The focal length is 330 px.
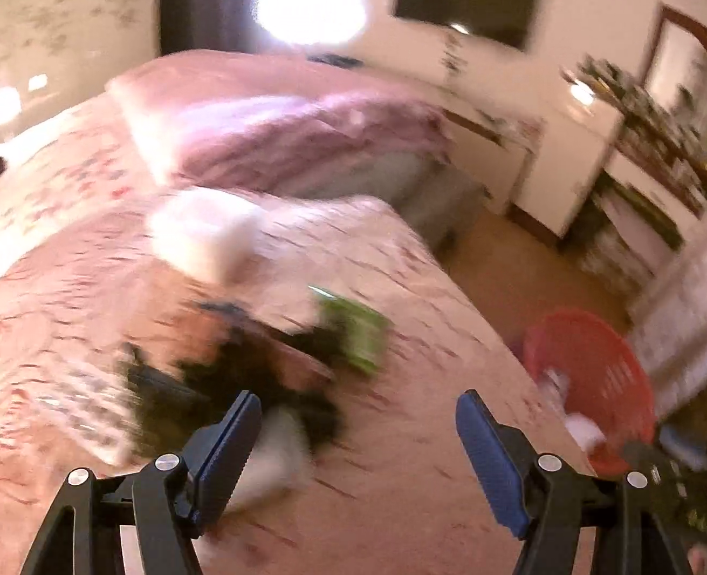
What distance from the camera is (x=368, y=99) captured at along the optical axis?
0.73 m

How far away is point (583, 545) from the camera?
0.13 m

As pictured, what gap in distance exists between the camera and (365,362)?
0.21m

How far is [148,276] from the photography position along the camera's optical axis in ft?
0.81

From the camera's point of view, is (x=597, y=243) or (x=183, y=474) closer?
(x=183, y=474)

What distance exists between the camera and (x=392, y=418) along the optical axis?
0.20m

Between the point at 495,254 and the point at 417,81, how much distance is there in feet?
4.25

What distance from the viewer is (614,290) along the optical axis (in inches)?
47.81

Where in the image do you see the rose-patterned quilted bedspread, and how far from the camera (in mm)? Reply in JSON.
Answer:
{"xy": [411, 548], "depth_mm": 139}

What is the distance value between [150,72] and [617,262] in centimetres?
230.2

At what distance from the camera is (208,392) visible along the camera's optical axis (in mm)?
138

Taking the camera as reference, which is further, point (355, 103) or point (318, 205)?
point (355, 103)

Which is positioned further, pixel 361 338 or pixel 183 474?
pixel 361 338

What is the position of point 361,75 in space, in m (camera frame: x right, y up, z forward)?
(0.027, 0.751, 1.006)

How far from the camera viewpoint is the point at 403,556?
136 millimetres

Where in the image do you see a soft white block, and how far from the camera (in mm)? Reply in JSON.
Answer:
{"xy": [206, 240], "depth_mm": 222}

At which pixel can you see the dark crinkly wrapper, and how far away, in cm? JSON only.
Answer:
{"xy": [227, 380], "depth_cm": 14.0}

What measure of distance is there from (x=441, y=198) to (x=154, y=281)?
0.91 metres

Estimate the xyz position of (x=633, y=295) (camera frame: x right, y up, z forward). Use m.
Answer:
(1.299, -0.003, 1.135)

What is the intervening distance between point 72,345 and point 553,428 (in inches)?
14.72
